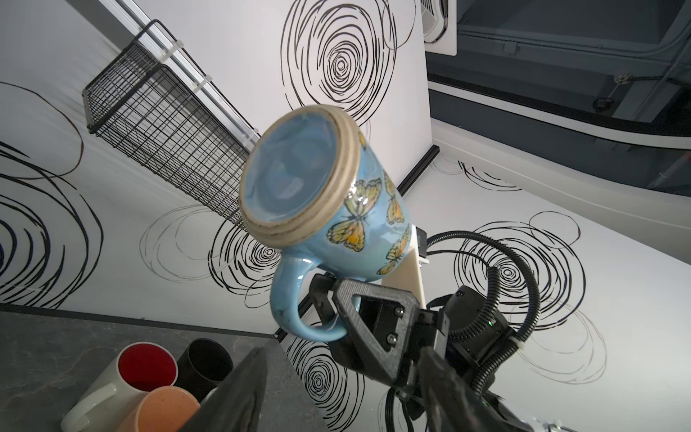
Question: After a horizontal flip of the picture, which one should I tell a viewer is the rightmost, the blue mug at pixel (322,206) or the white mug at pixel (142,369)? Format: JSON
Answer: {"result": "the white mug"}

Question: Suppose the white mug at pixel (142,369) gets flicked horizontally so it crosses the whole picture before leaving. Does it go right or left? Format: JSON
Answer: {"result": "right"}

